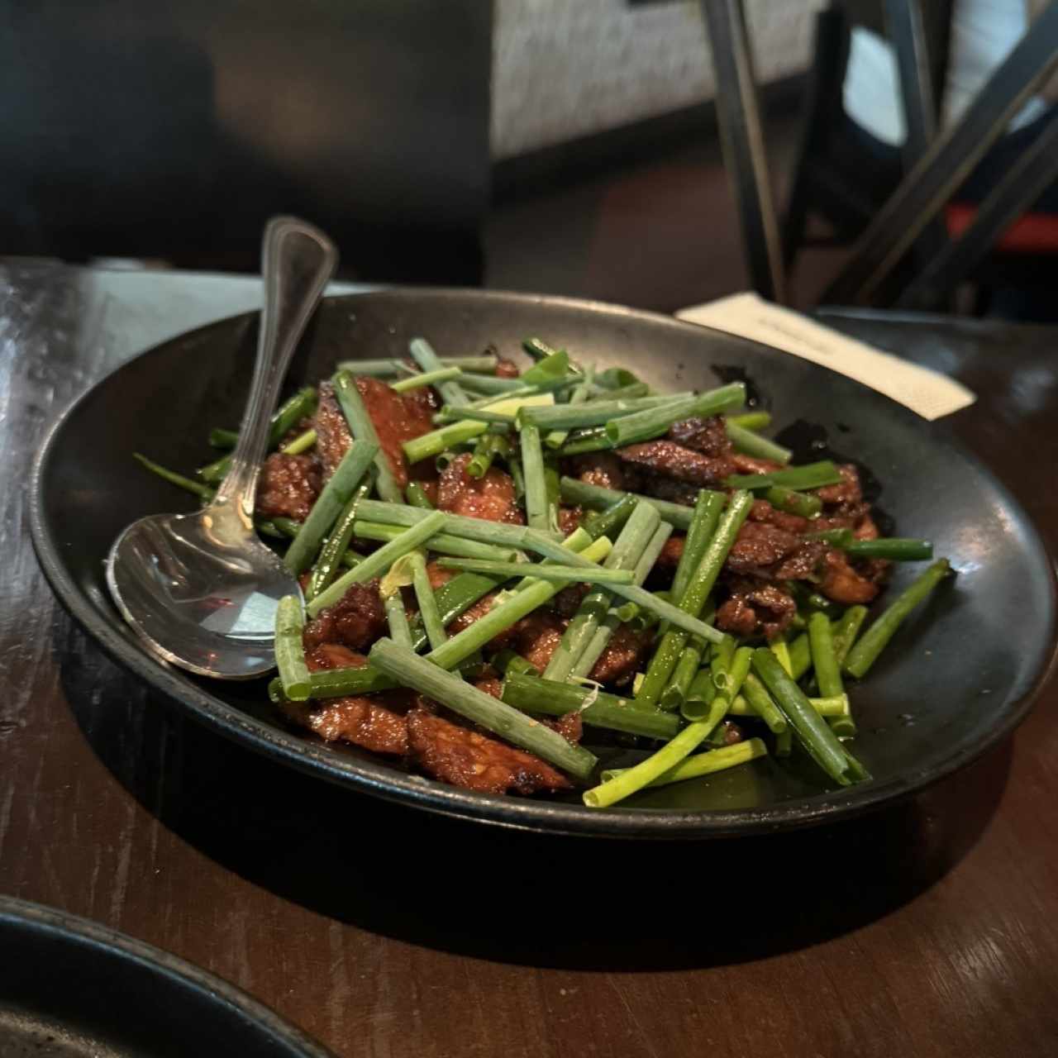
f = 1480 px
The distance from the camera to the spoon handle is 44.2 cm.
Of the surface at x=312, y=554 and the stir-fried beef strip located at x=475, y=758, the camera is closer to the stir-fried beef strip located at x=475, y=758.
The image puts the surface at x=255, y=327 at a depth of 44.9 cm.
